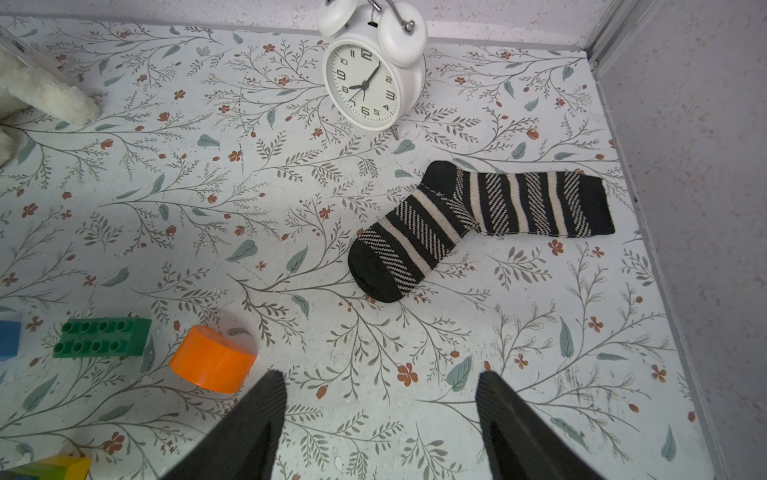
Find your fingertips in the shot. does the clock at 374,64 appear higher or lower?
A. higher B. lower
A
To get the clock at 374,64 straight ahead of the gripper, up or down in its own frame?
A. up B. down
A
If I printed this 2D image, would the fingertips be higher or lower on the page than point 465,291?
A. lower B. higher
A
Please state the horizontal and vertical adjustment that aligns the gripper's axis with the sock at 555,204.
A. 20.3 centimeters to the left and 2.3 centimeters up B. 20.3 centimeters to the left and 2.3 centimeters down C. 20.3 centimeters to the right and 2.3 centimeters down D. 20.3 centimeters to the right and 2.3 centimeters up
C
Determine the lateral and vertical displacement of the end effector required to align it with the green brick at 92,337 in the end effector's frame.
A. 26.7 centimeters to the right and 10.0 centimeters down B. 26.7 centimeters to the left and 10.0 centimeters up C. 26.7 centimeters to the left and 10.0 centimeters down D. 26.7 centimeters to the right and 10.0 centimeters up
C
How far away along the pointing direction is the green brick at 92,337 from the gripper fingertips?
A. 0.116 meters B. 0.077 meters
A
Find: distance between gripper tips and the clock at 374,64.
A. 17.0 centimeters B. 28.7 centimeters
B
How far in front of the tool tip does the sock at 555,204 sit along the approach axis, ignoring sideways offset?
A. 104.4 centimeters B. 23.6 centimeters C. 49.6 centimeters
B
